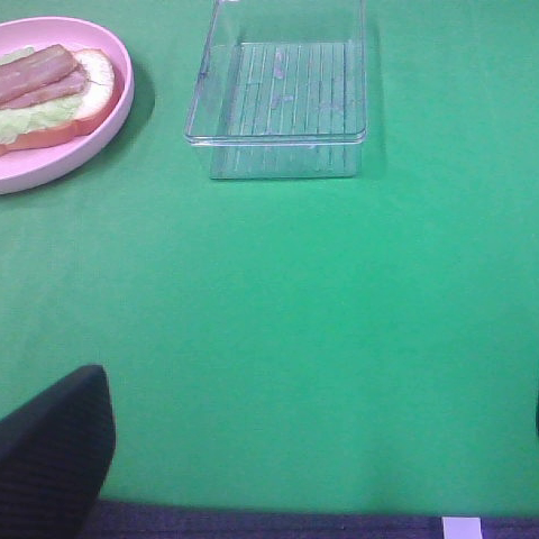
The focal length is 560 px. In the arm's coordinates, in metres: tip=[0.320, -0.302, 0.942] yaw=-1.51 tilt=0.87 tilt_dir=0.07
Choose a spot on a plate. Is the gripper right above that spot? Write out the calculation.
Plate: pixel (26, 168)
Where the gripper would land: (309, 495)
Gap right in the image ≈ -0.211 m
Gap up in the image ≈ 0.226 m
Image right, in the arm's axes = (cos(yaw), sin(yaw)) = (cos(-1.51), sin(-1.51)) = (0.061, -0.998)
Image up, in the arm's axes = (-sin(yaw), cos(yaw)) = (0.998, 0.061)
Move = gap right * image right + gap up * image up = -0.211 * (0.061, -0.998) + 0.226 * (0.998, 0.061) = (0.213, 0.224) m
Goal = tip + move = (0.320, -0.302) + (0.213, 0.224) = (0.533, -0.078) m
Length of the move = sqrt(0.213^2 + 0.224^2) = 0.309 m
Lined up (within 0.02 m)? 0.309 >= 0.02, so no
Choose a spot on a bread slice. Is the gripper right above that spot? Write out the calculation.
Bread slice: pixel (100, 96)
Where the gripper would land: (309, 495)
Gap right in the image ≈ -0.174 m
Gap up in the image ≈ 0.310 m
Image right, in the arm's axes = (cos(yaw), sin(yaw)) = (cos(-1.51), sin(-1.51)) = (0.061, -0.998)
Image up, in the arm's axes = (-sin(yaw), cos(yaw)) = (0.998, 0.061)
Move = gap right * image right + gap up * image up = -0.174 * (0.061, -0.998) + 0.310 * (0.998, 0.061) = (0.299, 0.193) m
Goal = tip + move = (0.320, -0.302) + (0.299, 0.193) = (0.619, -0.109) m
Length of the move = sqrt(0.299^2 + 0.193^2) = 0.356 m
Lined up (within 0.02 m)? 0.356 >= 0.02, so no
